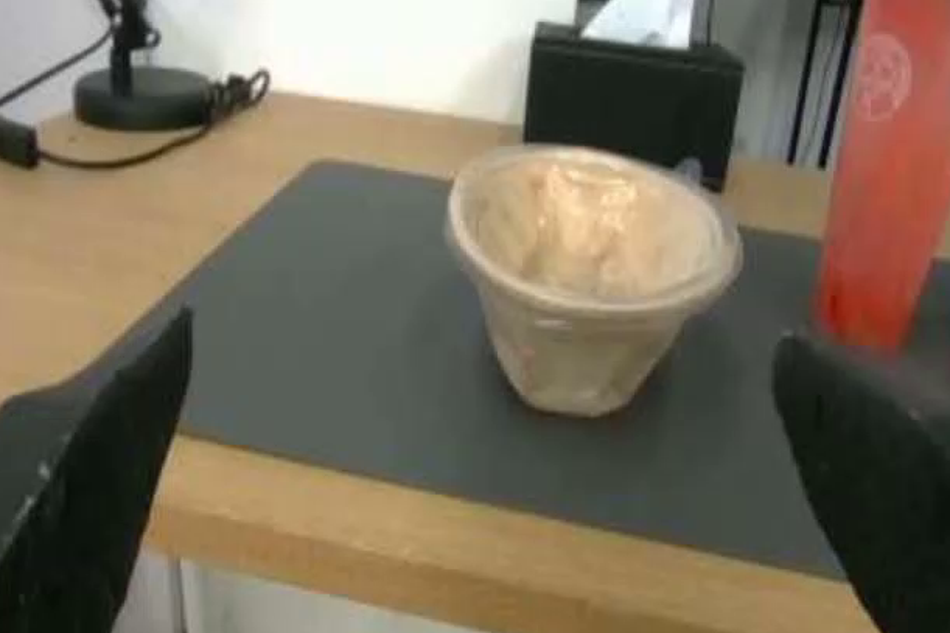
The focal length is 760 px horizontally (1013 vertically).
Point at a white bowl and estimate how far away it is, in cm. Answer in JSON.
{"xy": [591, 251], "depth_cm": 47.0}
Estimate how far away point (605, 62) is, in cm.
70.9
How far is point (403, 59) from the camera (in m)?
0.908
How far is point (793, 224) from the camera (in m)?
0.664
